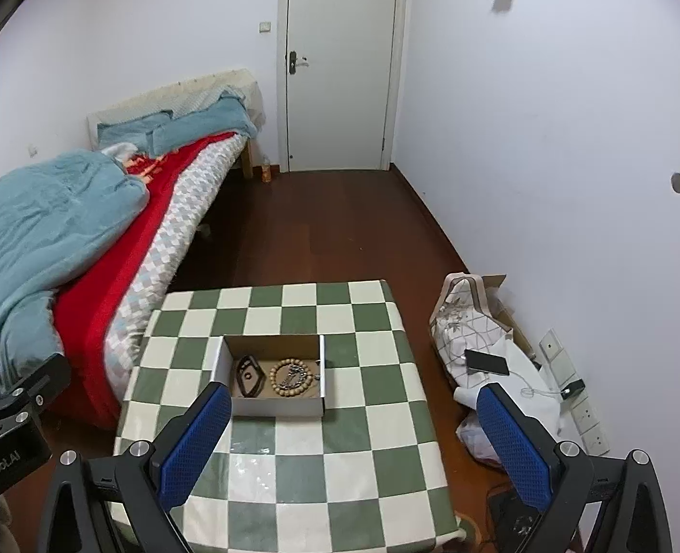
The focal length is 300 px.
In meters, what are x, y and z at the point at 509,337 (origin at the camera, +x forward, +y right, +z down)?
(0.890, 0.587, 0.203)

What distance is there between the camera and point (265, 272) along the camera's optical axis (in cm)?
141.9

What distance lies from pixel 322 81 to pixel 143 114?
1.460m

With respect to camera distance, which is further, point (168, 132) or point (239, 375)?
point (168, 132)

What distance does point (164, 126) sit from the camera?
1690mm

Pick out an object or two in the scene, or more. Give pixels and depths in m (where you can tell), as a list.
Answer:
- small open cardboard box (274, 406): 0.419 m
- green-and-white checked table (308, 478): 0.368 m
- black band (248, 376)
- phone (488, 362): 0.805 m

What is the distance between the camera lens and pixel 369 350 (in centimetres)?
55.7

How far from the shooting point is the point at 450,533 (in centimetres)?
29.1

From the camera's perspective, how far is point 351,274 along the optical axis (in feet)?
4.675

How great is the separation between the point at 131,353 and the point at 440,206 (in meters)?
1.618

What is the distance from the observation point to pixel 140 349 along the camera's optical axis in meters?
0.528

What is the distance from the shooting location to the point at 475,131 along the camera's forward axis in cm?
113.4

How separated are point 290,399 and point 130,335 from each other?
451 mm

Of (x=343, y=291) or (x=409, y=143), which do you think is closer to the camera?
(x=343, y=291)

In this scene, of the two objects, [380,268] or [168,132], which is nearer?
[380,268]

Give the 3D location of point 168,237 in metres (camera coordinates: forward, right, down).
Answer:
(0.841, -0.556, -0.135)

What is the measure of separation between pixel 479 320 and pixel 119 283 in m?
1.121

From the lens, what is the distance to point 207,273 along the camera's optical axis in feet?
4.617
